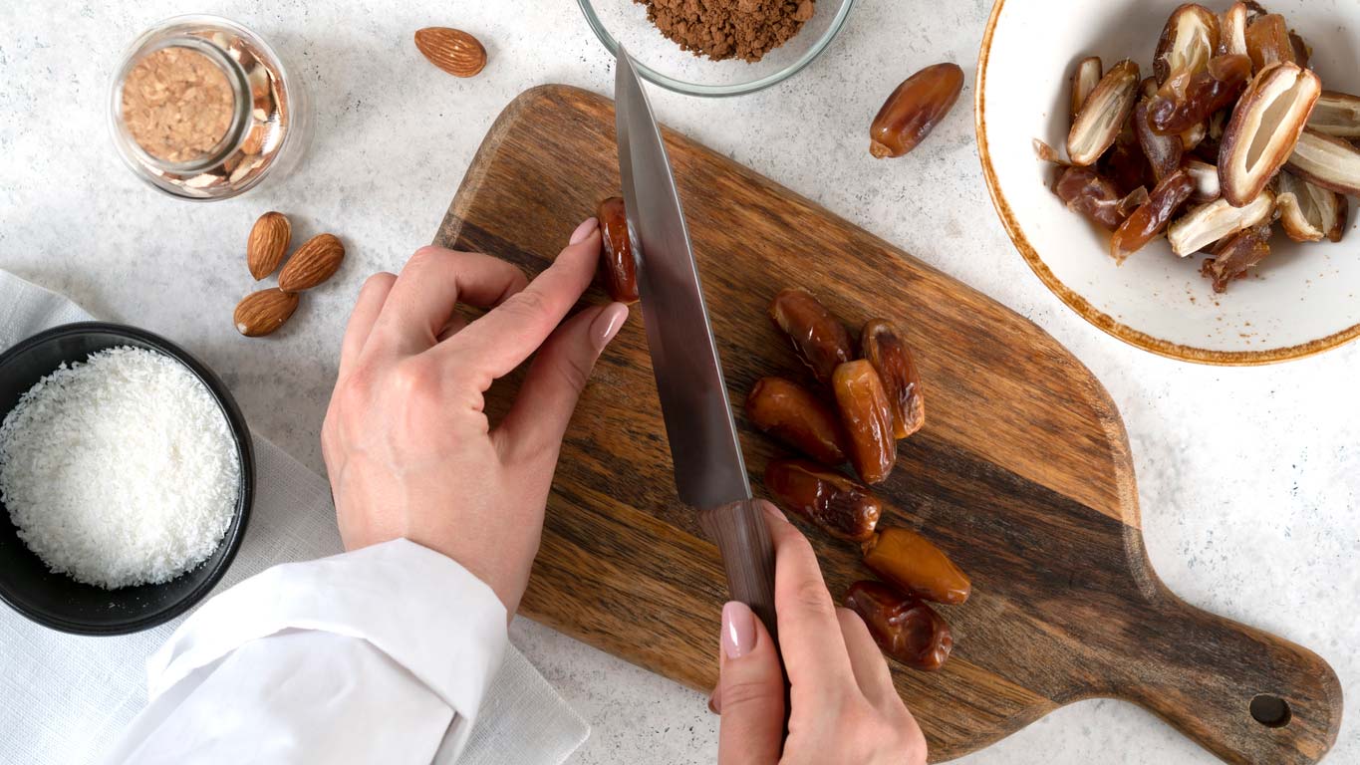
Report the longest visible dimension of the whole date at (824, 497). About 4.1 cm, I think.
Ignore everything else; how wide is the whole date at (824, 497)? Around 1.8 cm across.
Tell me the distance between the kitchen knife at (688, 351) and the glass jar at (207, 109). I get 19.2 cm.
What's the distance to the whole date at (824, 497) from the camera position? Its depth is about 40.6 cm.
What's the glass jar at (207, 109)'s width? Looks like 6.3 cm.
